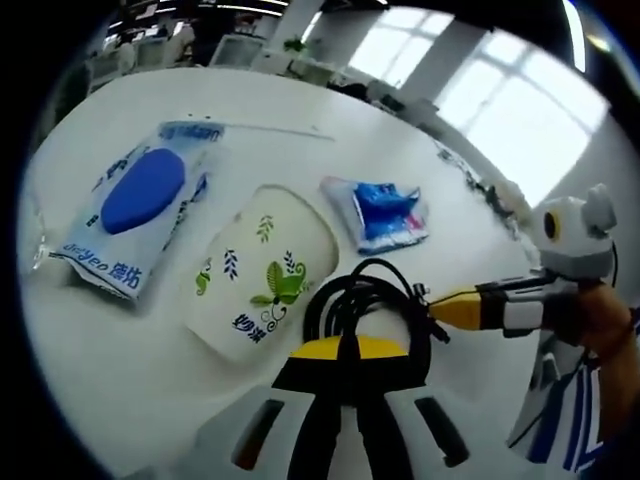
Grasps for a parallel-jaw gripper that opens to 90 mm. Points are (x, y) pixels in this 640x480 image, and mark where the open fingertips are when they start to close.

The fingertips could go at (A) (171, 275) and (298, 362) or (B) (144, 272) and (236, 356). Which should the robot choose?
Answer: A

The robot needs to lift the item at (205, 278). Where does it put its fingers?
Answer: [[197, 244], [319, 324]]

